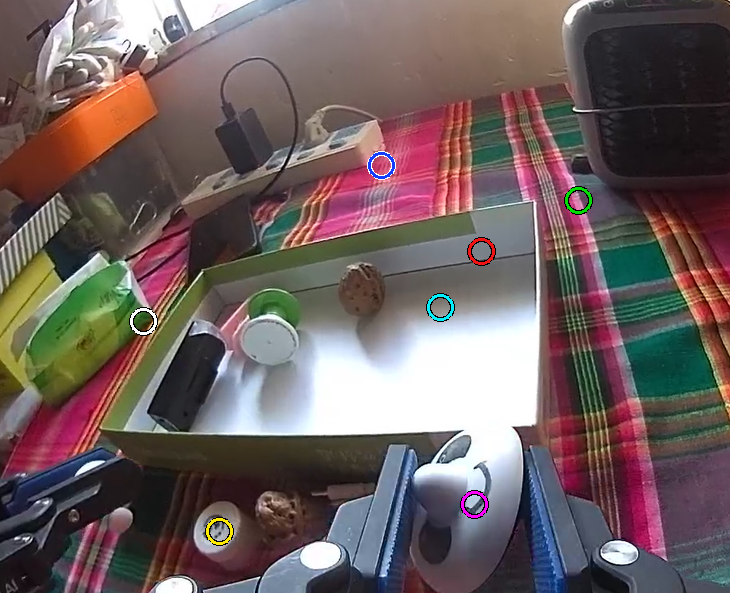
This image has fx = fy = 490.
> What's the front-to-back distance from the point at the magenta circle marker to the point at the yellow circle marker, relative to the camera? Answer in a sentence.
The extra depth of the point at the yellow circle marker over the point at the magenta circle marker is 8.9 centimeters.
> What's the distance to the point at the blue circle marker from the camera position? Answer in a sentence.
Relative to the camera, the point at the blue circle marker sits at a depth of 47.9 centimeters.
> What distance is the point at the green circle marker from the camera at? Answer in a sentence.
Looking through the camera, the point at the green circle marker is about 30.3 centimeters away.
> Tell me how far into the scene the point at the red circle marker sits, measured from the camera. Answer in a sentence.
The point at the red circle marker has a depth from the camera of 27.9 centimeters.
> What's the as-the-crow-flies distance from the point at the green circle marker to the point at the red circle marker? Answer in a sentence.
The actual distance between the point at the green circle marker and the point at the red circle marker is close to 8.7 centimeters.
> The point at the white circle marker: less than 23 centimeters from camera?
Nope.
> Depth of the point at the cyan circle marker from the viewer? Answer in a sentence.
The camera depth at the point at the cyan circle marker is 26.7 centimeters.
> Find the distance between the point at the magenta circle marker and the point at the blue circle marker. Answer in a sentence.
From the point at the magenta circle marker to the point at the blue circle marker it is 41.9 centimeters.
